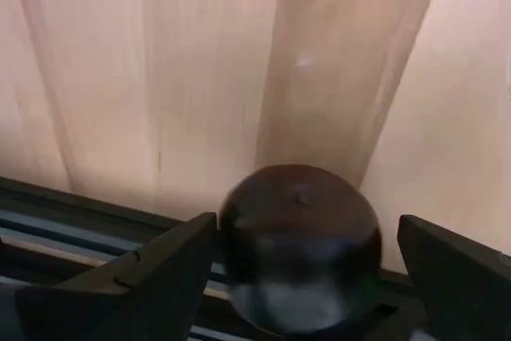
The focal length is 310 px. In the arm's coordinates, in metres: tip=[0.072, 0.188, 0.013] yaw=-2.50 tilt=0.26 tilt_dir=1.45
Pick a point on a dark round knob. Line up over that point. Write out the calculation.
Dark round knob: at (298, 238)
Where the gripper would land: (313, 224)
Error right in the image ≈ -0.004 m
Error up in the image ≈ 0.004 m
Image right, in the arm's axes = (cos(yaw), sin(yaw)) = (cos(-2.50), sin(-2.50)) = (-0.801, -0.598)
Image up, in the arm's axes = (-sin(yaw), cos(yaw)) = (0.598, -0.801)
Move = error right * image right + error up * image up = -0.004 * (-0.801, -0.598) + 0.004 * (0.598, -0.801) = (0.006, -0.001) m
Goal = tip + move = (0.072, 0.188) + (0.006, -0.001) = (0.078, 0.187) m
Distance to move = sqrt(0.006^2 + (-0.001)^2) = 0.006 m
Already lined up (within 0.02 m)? 0.006 < 0.02, so yes
